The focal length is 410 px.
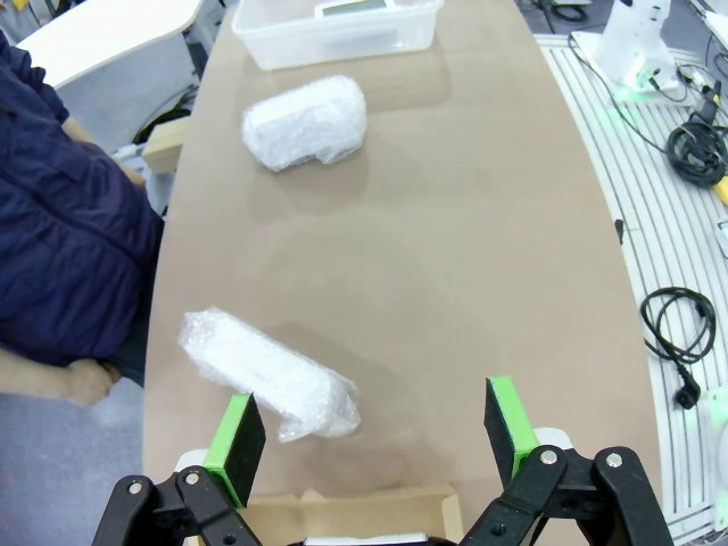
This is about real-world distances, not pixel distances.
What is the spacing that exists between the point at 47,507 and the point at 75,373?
5.104 feet

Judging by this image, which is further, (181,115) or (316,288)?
(181,115)

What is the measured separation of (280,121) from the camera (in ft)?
1.537

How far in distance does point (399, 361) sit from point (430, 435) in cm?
8.4

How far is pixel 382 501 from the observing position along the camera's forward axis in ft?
1.227

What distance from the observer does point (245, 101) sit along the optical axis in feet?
1.981

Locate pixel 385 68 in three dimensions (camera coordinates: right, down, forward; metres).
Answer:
(0.027, -0.333, 0.596)

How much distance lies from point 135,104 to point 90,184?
76.74 inches

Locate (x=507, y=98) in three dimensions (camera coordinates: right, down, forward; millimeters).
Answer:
(208, -269, 550)

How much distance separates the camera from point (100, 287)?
20.81 inches

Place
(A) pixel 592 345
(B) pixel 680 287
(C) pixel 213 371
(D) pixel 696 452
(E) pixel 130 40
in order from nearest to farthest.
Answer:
1. (C) pixel 213 371
2. (A) pixel 592 345
3. (D) pixel 696 452
4. (B) pixel 680 287
5. (E) pixel 130 40

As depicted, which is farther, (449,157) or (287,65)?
(287,65)

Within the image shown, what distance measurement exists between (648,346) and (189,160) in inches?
29.24

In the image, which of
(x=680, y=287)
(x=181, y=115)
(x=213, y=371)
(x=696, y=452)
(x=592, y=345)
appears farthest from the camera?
(x=181, y=115)

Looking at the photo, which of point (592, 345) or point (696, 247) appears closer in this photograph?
point (592, 345)

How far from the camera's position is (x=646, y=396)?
37.7cm

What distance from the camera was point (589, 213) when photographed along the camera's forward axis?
18.40 inches

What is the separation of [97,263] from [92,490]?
1.473m

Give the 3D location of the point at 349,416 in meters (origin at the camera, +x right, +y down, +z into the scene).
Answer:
(-0.018, 0.139, 0.402)

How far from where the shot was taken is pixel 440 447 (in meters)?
0.390

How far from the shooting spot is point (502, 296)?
44.2 cm

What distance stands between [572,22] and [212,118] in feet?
7.459

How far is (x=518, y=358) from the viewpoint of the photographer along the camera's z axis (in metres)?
0.414
